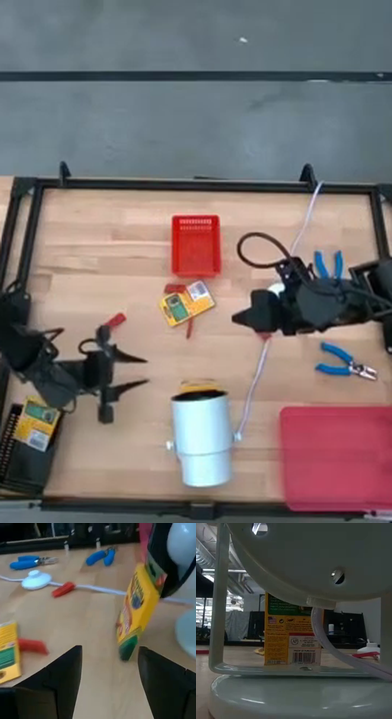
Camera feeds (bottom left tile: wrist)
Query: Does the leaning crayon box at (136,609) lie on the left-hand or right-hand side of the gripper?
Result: Right.
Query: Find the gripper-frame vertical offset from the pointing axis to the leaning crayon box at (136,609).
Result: Up by 0.3 cm.
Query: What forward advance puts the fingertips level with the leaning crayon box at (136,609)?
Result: 8.8 cm.
